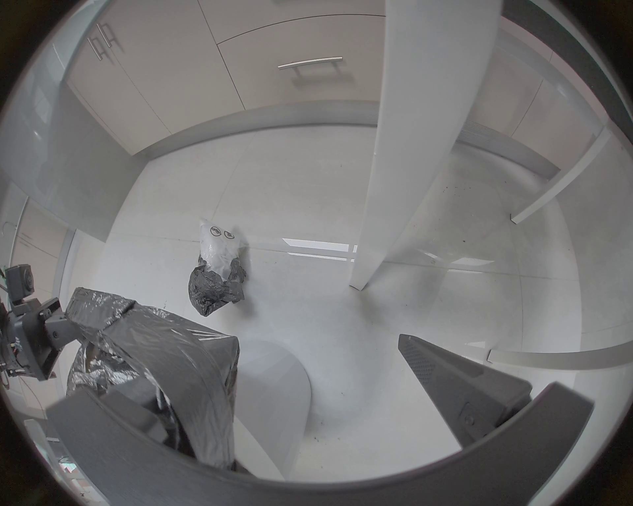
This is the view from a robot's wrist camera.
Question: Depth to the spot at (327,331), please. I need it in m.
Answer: The spot at (327,331) appears at a camera distance of 0.286 metres.

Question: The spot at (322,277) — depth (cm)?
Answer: The spot at (322,277) appears at a camera distance of 32.1 centimetres.

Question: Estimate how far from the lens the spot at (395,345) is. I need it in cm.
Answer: From where the picture was taken, the spot at (395,345) is about 26.4 centimetres away.

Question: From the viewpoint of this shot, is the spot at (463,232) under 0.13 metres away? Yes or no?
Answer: No.

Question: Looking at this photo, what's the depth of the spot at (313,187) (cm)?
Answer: In this image, the depth of the spot at (313,187) is roughly 39.7 centimetres.

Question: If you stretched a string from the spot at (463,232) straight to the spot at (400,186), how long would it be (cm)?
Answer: The distance separating the spot at (463,232) and the spot at (400,186) is roughly 38.6 centimetres.

